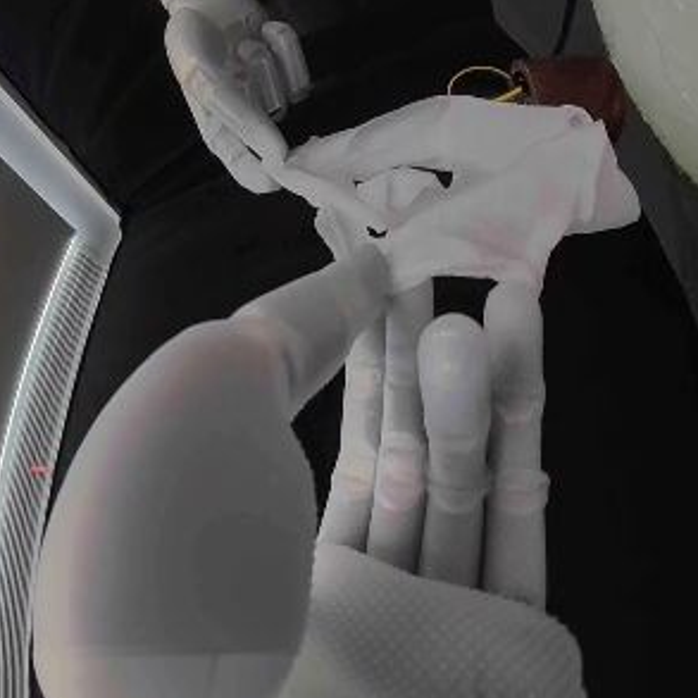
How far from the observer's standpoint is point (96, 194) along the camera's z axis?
112.5 cm

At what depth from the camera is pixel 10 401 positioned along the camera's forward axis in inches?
27.64

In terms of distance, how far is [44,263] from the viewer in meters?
0.871

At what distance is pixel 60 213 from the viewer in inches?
37.26

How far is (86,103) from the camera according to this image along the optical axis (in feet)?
2.722

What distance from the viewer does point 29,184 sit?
80.2 centimetres

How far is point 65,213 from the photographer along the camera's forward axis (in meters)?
0.971
